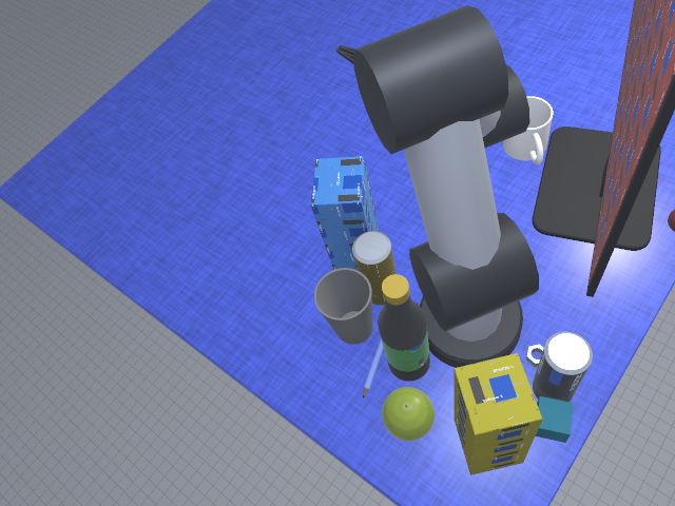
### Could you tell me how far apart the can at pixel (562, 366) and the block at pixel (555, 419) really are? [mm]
approximately 100 millimetres

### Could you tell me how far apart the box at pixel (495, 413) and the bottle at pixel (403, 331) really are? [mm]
approximately 152 millimetres

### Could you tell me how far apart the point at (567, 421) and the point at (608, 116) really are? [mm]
approximately 552 millimetres

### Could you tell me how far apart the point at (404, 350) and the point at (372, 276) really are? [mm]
approximately 127 millimetres

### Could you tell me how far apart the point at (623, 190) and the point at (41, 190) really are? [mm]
approximately 1032 millimetres

